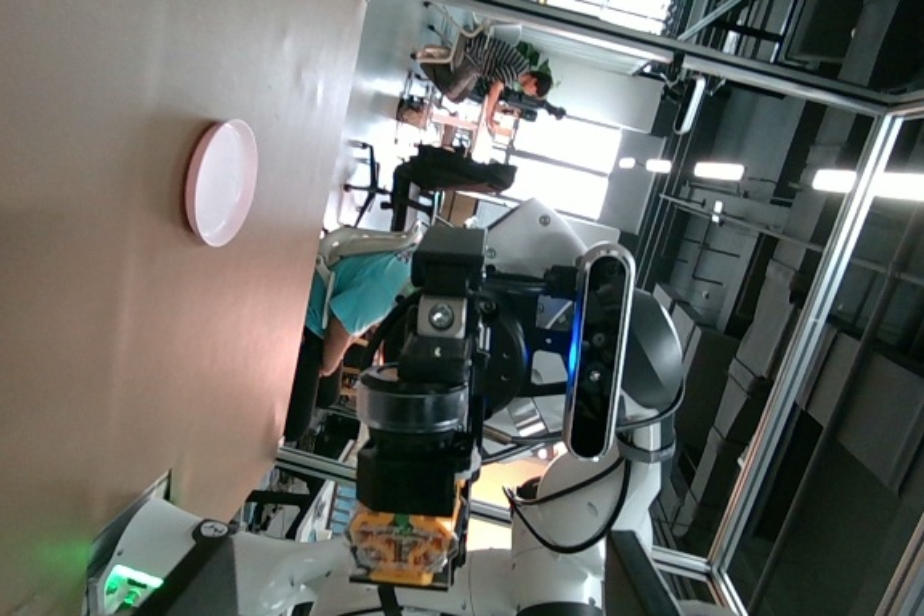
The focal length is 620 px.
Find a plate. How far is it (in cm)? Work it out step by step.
Position in the image: (225, 158)
Endpoints: (210, 244), (231, 120)
Size in the image = √((231 - 210)² + (244 - 120)²) = 126 px
Real size ≈ 17.5 cm
Depth = focal length · real size / size in the image = 620 · 17.5 / 126 = 86.1 cm
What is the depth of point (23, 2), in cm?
49.1
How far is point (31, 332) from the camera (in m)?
0.590
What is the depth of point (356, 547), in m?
0.357
